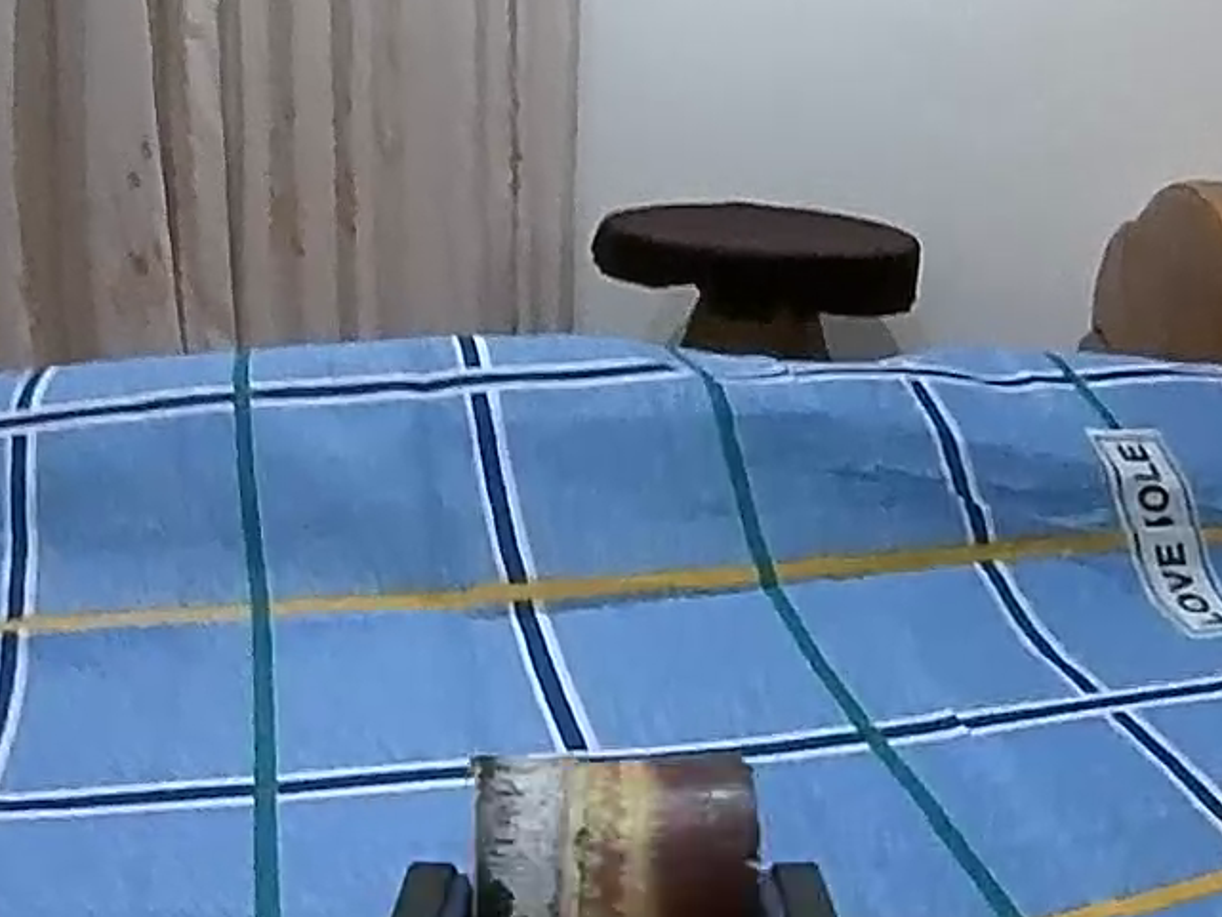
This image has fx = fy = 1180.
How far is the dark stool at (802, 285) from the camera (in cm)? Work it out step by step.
Real size ≈ 58.7 cm
Edges: (595, 265), (916, 296)
Apparent size = √((916 − 595)² + (296 − 265)²) = 322 px
Distance from the camera = focal length × real size / apparent size = 1180 × 58.7 / 322 = 215.1 cm
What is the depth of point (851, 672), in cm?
32.7
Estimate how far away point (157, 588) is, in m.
0.338
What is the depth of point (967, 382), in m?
0.407
